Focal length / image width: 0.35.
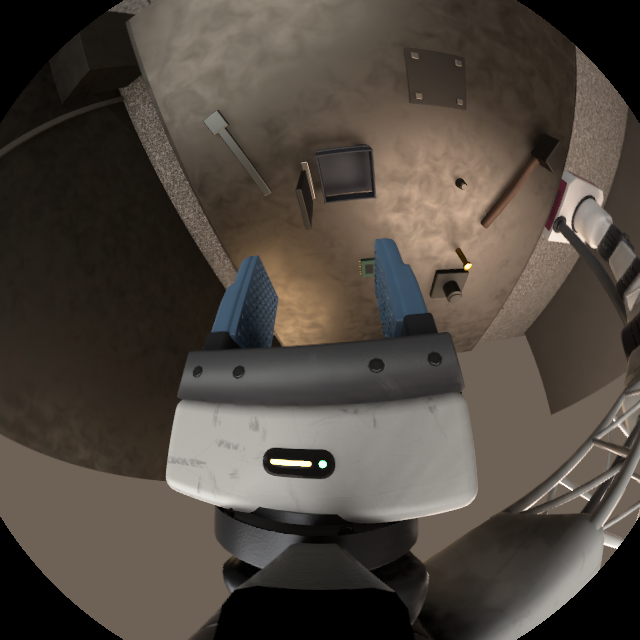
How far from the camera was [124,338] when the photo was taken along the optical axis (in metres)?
0.832

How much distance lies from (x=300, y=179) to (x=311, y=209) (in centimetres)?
6.8

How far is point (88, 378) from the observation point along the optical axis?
1.918ft

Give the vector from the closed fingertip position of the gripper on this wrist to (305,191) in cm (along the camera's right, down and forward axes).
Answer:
(-2.5, -19.3, 21.8)

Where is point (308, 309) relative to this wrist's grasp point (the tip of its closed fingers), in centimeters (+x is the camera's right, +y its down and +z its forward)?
(-4.5, -1.3, 75.4)

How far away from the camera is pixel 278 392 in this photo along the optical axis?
63 mm

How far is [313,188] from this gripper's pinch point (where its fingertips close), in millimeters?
413

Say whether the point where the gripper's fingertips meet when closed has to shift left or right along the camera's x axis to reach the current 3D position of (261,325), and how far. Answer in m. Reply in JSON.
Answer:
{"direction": "left", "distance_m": 0.031}

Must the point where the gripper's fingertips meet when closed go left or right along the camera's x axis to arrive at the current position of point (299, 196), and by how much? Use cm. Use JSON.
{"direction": "left", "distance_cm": 3.3}

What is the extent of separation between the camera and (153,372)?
100.5 cm

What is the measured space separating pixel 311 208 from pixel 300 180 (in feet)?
0.227

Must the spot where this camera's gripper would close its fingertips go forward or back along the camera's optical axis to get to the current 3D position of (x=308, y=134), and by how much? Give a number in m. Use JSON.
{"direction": "forward", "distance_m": 0.246}

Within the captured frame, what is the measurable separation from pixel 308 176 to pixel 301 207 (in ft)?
0.496

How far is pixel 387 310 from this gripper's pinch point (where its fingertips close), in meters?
0.052

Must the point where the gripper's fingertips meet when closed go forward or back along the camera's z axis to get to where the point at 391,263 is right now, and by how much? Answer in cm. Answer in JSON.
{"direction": "back", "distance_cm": 3.4}

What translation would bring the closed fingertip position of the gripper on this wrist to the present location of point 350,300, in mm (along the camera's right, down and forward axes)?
(113, -45, 707)

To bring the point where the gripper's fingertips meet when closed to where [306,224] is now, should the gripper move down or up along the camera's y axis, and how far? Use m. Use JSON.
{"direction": "up", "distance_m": 0.136}

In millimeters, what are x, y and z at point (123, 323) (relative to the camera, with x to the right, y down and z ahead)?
(-985, 18, 833)

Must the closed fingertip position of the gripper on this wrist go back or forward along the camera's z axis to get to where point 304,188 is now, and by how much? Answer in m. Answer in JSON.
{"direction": "forward", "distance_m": 0.211}

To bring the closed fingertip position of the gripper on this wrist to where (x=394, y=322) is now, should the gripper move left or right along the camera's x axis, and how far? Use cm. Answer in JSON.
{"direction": "right", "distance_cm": 2.7}
